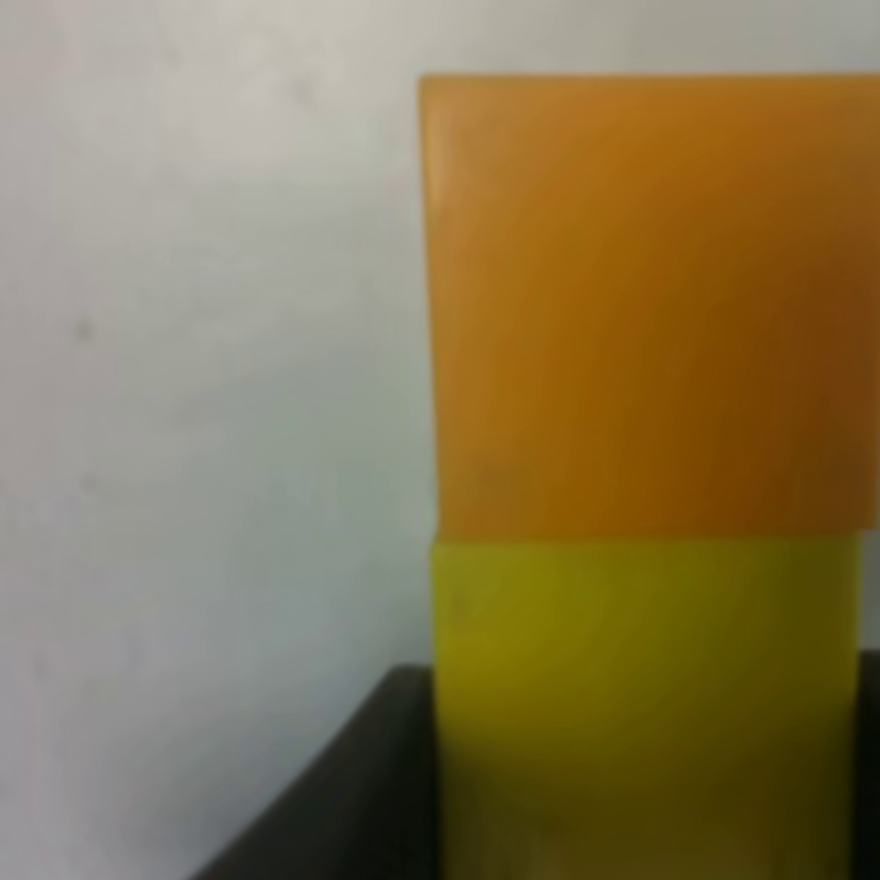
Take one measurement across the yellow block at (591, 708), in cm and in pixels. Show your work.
True size ≈ 4.4 cm
Endpoints: (438, 708), (851, 708)
Size in pixels = 851 − 438 = 413 px
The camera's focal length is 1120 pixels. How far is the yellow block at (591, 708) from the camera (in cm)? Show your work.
Depth = focal length × true size / size in pixels = 1120 × 4.4 / 413 = 11.9 cm
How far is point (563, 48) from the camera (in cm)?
13.2
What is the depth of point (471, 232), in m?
0.108
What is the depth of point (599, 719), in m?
0.119
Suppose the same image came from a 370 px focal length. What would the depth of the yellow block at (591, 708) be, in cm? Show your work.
Depth = focal length × true size / size in pixels = 370 × 4.4 / 413 = 3.9 cm
